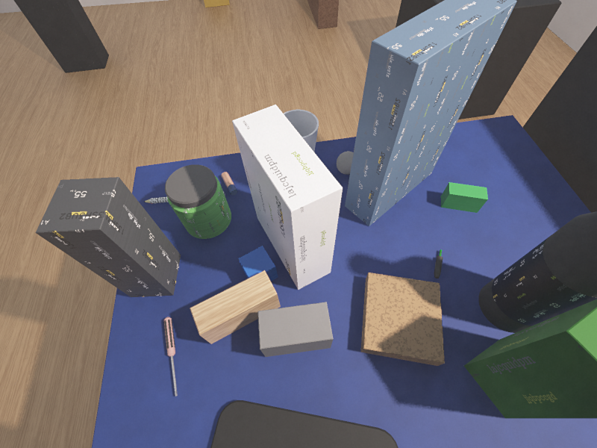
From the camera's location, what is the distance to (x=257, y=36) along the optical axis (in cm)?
222.5

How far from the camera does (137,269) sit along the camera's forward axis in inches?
15.52

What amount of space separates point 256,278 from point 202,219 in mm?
131

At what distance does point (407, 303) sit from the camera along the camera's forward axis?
43.3 centimetres

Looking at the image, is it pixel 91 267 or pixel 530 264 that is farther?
pixel 91 267

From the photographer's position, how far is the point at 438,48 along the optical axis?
300 millimetres

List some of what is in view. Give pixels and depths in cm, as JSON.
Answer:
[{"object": "box", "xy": [111, 236], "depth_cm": 32.9}, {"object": "plug", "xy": [438, 265], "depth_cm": 48.1}, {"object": "block", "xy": [234, 308], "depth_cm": 40.6}]

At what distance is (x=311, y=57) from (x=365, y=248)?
6.326 feet

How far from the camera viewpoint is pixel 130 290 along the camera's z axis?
455 mm

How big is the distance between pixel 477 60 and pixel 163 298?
53.8cm

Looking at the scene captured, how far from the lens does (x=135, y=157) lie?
5.340 feet

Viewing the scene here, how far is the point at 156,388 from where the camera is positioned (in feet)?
1.347

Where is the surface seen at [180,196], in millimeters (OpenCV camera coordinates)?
(-170, -39, 447)

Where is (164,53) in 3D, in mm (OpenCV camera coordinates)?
(-927, -1180, 2149)

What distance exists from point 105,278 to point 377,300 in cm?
37.0

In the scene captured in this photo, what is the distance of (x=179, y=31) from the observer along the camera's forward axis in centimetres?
229.9

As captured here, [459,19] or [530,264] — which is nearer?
[459,19]
